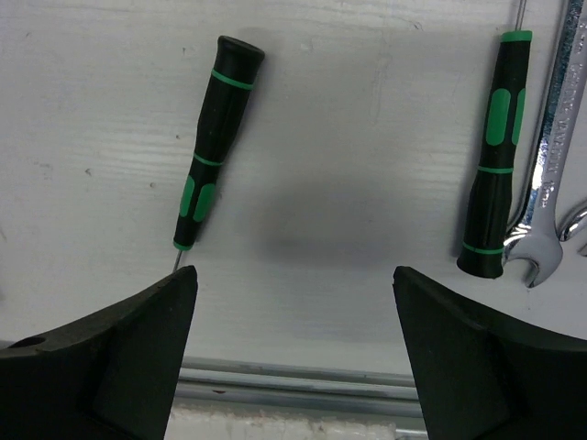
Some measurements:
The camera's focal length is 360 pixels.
- 3D dist the point at (183,369) to the point at (108,108): 15.5 cm.
- distance from camera to the point at (183,369): 22.0 cm.
- the point at (570,267) or the point at (41,23) nearer camera: The point at (41,23).
- real distance the point at (570,267) to the point at (5,192): 27.9 cm.
- distance camera to the point at (108,108): 15.8 cm.
- camera range to the point at (505,280): 17.5 cm.
- the point at (5,192) distance from viewpoint: 18.0 cm.
- Distance (the point at (505,280), the point at (41,23)): 23.6 cm.
